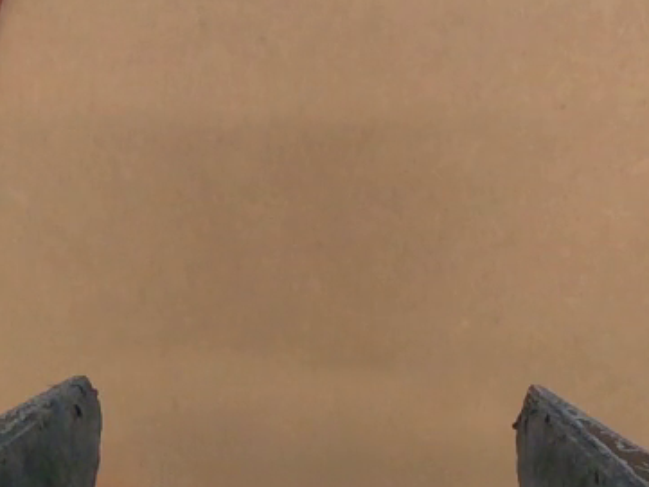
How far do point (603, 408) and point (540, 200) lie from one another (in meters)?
0.097

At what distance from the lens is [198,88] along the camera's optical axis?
0.837ft

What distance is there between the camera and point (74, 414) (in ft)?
0.430

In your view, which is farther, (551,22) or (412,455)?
(412,455)

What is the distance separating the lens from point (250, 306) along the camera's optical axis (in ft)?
0.943

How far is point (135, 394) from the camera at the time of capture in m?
0.305

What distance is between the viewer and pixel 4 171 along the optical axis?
27.0 centimetres

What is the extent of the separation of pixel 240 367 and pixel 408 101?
0.120m

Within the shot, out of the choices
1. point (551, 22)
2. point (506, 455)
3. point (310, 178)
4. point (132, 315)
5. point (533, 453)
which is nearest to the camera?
point (533, 453)

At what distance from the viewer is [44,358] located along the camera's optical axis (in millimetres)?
300

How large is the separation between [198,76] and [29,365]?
5.31 inches

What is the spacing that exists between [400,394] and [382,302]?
0.138 ft

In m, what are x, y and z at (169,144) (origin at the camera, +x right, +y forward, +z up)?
(-0.051, 0.263, 0.032)

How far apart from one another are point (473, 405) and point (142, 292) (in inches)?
5.34

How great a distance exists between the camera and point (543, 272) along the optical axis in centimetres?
27.9

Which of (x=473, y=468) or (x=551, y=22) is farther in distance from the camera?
(x=473, y=468)

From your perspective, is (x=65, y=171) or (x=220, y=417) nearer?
(x=65, y=171)

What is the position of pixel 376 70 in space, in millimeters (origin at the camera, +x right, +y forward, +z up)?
(17, 250, 54)

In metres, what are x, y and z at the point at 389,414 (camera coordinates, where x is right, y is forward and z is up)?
(0.026, 0.306, -0.069)

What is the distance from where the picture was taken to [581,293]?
11.11 inches

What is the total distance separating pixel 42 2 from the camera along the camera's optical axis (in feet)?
0.808

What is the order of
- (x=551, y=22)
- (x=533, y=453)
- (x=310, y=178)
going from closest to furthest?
(x=533, y=453) < (x=551, y=22) < (x=310, y=178)

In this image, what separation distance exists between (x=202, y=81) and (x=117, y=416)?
0.461 ft
